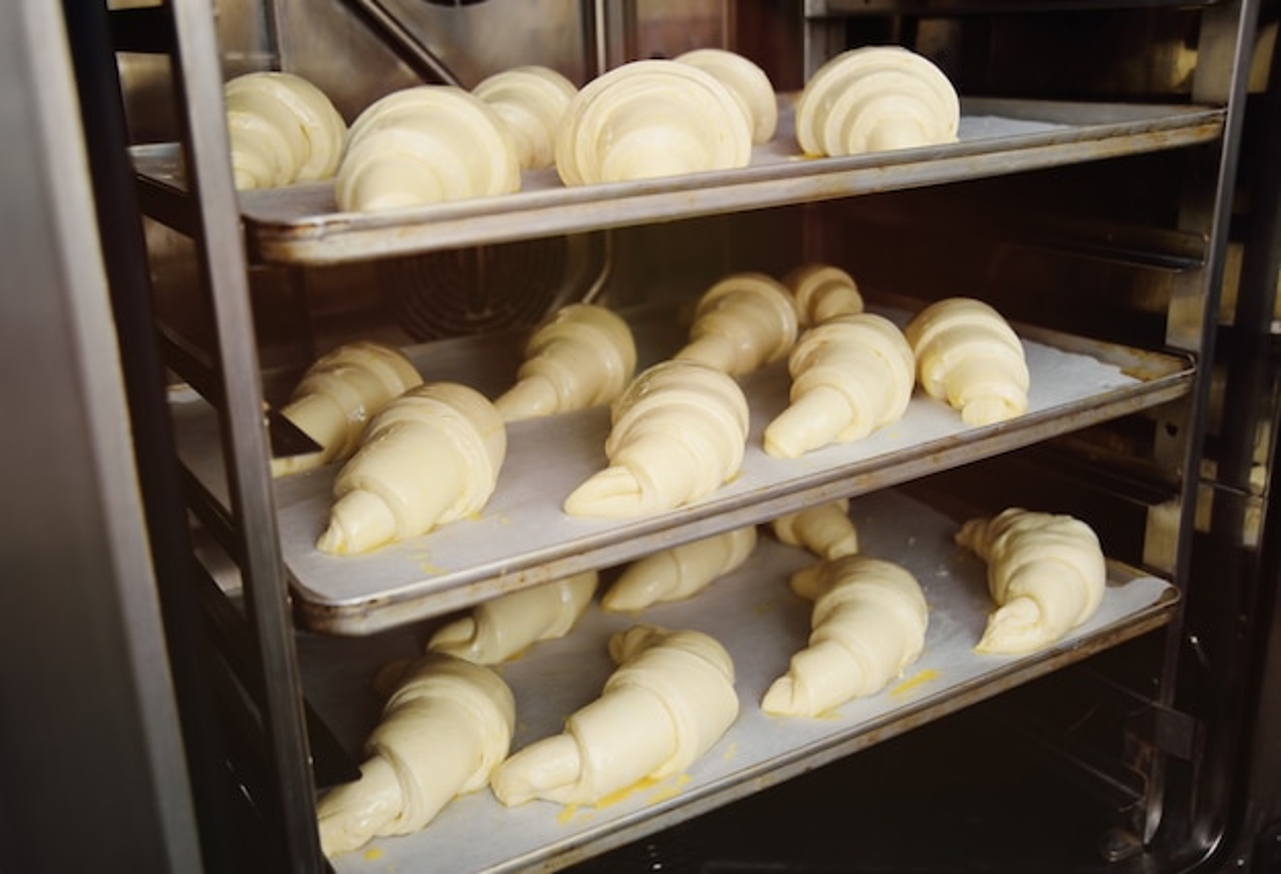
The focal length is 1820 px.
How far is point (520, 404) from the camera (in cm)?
104.0
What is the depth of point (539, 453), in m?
1.00
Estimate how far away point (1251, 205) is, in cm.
105.5
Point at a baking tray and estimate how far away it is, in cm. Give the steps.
Position in the image: (698, 193)
Edges: (158, 193), (1222, 119)
Span in the image = sqrt((1222 - 158)^2 + (193 - 119)^2) = 1067 px
Actual span ≈ 51.5 cm
Depth = focal length * actual span / span in the image = 1820 * 51.5 / 1067 = 87.8 cm
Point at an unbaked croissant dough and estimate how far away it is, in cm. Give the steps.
Position in the image: (631, 721)
Edges: (504, 803), (727, 656)
Span in the image = sqrt((727 - 504)^2 + (803 - 656)^2) = 267 px
Actual span ≈ 14.1 cm
Depth = focal length * actual span / span in the image = 1820 * 14.1 / 267 = 96.1 cm
